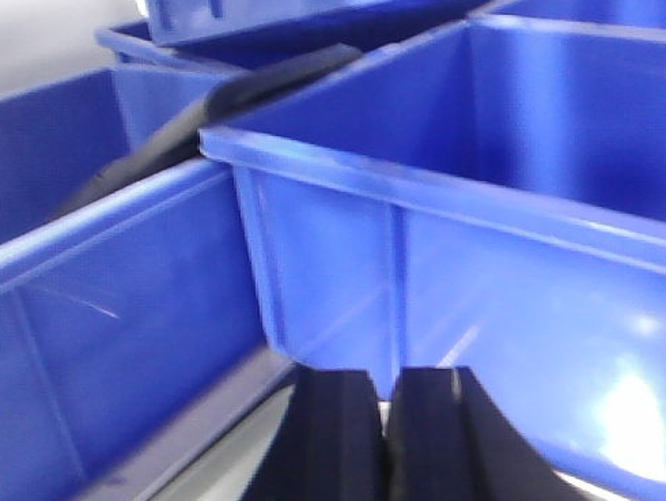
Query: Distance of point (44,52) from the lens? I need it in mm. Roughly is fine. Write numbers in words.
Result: eight hundred eighty-eight millimetres
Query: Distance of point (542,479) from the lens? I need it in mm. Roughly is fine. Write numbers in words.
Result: eighty-two millimetres
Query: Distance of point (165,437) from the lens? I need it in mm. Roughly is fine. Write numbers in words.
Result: four hundred forty millimetres
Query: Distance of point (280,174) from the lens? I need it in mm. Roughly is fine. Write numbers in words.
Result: three hundred seventy millimetres
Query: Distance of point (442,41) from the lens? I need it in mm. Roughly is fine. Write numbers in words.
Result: five hundred eighty millimetres
